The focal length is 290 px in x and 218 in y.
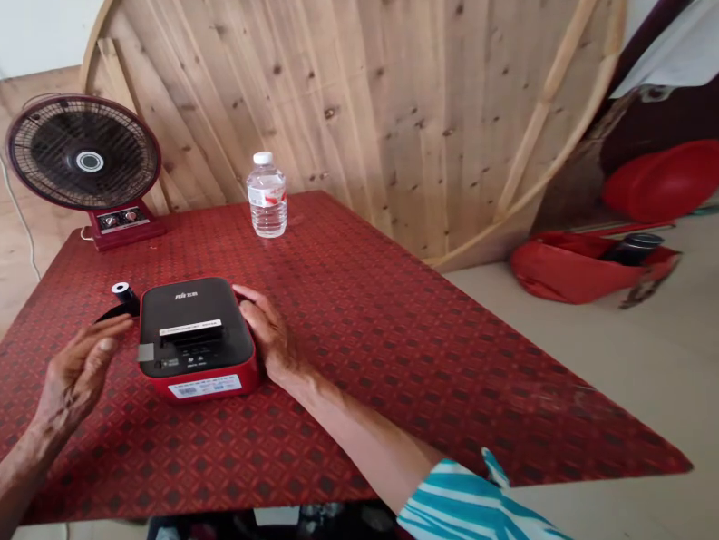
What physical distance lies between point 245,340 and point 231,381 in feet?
0.208

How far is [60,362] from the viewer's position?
0.161m

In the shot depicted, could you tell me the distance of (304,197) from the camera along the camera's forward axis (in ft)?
2.686

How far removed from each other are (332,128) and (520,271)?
162.5 cm

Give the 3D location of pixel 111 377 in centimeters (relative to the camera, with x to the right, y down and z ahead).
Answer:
(-30.6, 20.6, 31.8)

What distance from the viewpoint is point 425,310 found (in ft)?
1.757

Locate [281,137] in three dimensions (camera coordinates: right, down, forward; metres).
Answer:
(-0.191, -0.516, 0.843)

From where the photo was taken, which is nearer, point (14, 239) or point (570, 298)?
point (14, 239)

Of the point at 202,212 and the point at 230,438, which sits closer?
the point at 230,438

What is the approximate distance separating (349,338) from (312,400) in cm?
14.1

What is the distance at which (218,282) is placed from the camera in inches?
14.20

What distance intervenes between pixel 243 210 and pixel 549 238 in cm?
166.0

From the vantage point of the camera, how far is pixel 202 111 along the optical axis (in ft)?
2.120

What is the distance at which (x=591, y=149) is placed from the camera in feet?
7.398

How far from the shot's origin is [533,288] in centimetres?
217.2

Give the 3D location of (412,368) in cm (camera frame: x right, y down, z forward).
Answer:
(5.1, 15.2, 44.6)

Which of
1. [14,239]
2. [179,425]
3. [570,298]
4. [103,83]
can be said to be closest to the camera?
[179,425]

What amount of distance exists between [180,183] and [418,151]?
84.1cm

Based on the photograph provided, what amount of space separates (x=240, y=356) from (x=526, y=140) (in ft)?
5.094

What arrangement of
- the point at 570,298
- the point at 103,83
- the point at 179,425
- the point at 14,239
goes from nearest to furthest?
the point at 179,425, the point at 103,83, the point at 14,239, the point at 570,298

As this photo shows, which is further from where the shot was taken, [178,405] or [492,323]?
[492,323]

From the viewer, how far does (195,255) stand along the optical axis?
54.8 cm

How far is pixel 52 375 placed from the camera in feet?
0.535
